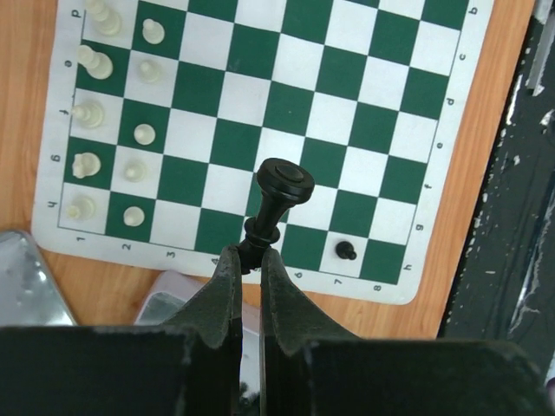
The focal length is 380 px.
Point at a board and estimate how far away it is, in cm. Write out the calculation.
Location: (322, 84)
Endpoints: (47, 100), (451, 153)
Apparent size = √((451 − 47)² + (153 − 100)²) = 407 px
True size ≈ 33.5 cm
Depth = focal length × true size ÷ apparent size = 380 × 33.5 ÷ 407 = 31.3 cm
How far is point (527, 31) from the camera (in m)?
0.317
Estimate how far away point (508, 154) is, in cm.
33.3
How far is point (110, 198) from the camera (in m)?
0.303
